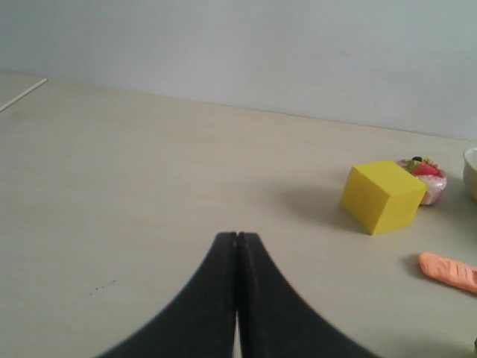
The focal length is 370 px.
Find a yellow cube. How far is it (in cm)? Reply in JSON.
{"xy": [383, 195], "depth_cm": 39.2}
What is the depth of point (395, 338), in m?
0.31
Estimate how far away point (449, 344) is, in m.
0.31
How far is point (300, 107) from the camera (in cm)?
67.4
